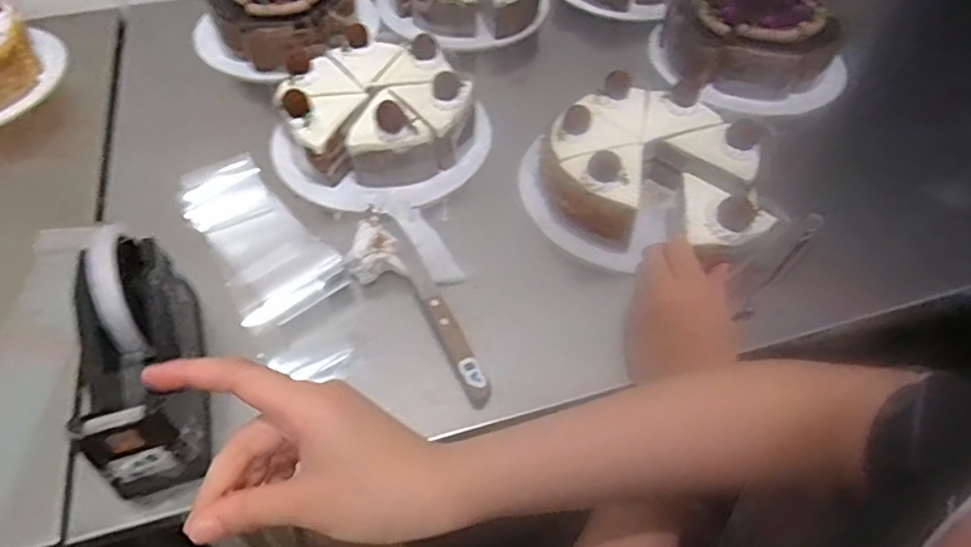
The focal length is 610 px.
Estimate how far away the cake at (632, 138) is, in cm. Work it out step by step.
Edge pixels: (539, 161), (760, 161)
Actual span: about 19.1 cm
Span in pixels = 760 - 539 = 221 px
Distance from the camera = focal length * actual span / span in pixels = 610 * 19.1 / 221 = 52.7 cm
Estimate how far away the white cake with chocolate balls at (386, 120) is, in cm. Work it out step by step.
Edge pixels: (273, 100), (475, 101)
Actual span: about 19.5 cm
Span in pixels = sqrt((475 - 273)^2 + (101 - 100)^2) = 202 px
Distance from the camera = focal length * actual span / span in pixels = 610 * 19.5 / 202 = 58.9 cm
